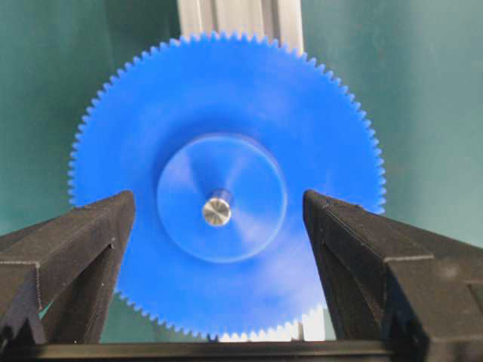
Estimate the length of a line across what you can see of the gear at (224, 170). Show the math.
Actual size ≈ 14.4 cm
Edges: (159, 47), (302, 314)
Size in the image = √((302 − 159)² + (314 − 47)²) = 303 px
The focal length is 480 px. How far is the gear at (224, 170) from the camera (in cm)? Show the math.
Depth = focal length × actual size / size in the image = 480 × 14.4 / 303 = 22.8 cm
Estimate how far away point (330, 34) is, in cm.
25.3
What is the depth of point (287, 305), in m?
0.236
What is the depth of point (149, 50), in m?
0.263
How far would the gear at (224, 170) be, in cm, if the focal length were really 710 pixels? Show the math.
Depth = focal length × actual size / size in the image = 710 × 14.4 / 303 = 33.7 cm
